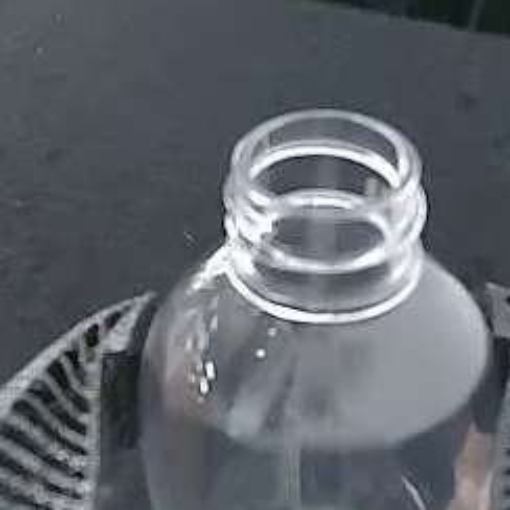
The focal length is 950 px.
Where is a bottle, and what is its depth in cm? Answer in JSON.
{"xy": [320, 362], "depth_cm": 10.5}
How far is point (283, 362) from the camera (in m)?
0.10
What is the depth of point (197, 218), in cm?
32.1
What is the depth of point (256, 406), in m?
0.10
